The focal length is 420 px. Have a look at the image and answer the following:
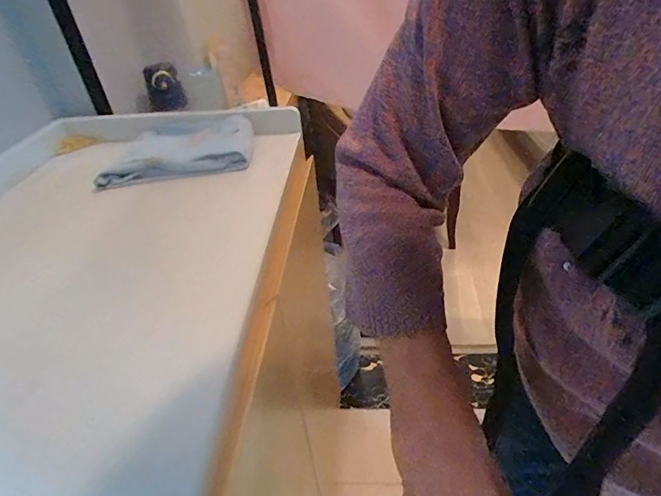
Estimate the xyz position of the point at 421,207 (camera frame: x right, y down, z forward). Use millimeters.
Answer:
(63, -28, 288)

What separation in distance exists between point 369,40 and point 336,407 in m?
0.857

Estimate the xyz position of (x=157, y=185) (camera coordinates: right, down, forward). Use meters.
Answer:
(-0.229, -0.082, 0.570)

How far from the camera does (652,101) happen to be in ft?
0.549

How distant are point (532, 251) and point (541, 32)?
0.403 ft

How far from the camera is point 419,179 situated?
27.9 cm

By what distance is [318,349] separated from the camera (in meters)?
0.925

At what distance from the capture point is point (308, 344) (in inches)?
33.66

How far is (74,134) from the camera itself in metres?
0.649

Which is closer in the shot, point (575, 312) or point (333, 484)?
point (575, 312)

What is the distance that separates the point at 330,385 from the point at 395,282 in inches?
32.12

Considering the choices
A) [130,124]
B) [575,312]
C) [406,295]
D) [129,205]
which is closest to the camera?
[575,312]

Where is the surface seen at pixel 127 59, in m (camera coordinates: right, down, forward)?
(-0.356, -0.331, 0.758)

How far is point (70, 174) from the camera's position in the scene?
0.582 metres

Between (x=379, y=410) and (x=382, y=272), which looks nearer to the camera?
(x=382, y=272)

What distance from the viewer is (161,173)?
0.577 meters

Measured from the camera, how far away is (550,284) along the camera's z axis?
9.82 inches

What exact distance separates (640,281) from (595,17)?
12.0cm

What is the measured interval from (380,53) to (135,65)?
487 mm

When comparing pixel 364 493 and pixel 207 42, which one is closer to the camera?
pixel 364 493

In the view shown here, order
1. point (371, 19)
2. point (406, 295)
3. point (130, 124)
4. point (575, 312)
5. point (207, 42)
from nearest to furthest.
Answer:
1. point (575, 312)
2. point (406, 295)
3. point (130, 124)
4. point (371, 19)
5. point (207, 42)

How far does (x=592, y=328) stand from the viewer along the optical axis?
225 mm

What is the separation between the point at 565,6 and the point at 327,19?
2.620 feet
